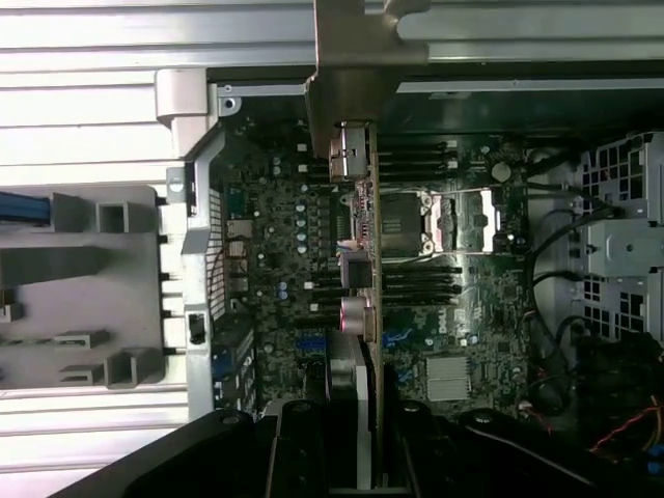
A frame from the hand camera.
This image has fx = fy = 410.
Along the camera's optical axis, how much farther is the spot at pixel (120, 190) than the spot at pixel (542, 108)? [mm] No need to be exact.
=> Roughly 103 mm.
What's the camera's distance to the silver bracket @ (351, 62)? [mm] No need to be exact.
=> I'd say 94 mm.
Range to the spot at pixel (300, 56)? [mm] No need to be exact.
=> It's 428 mm away.
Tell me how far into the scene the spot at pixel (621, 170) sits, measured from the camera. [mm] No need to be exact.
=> 372 mm or so.
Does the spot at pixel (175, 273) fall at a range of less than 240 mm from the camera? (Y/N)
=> N
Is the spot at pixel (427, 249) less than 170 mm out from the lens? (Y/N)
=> N
